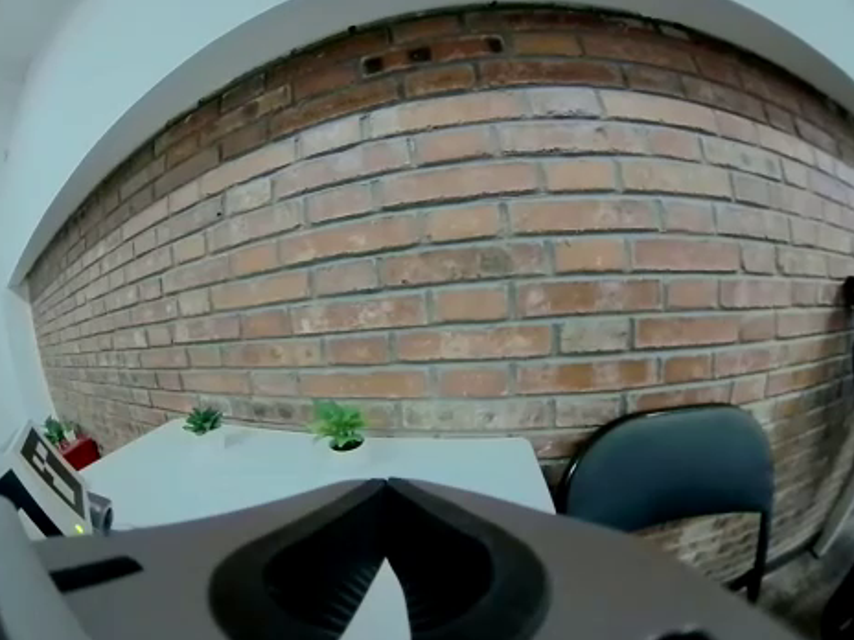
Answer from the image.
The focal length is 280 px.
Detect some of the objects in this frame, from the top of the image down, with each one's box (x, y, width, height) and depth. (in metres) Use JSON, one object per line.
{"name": "small green potted plant", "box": [311, 401, 55, 53], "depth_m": 0.363}
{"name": "small green potted plant", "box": [184, 405, 39, 38], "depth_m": 0.424}

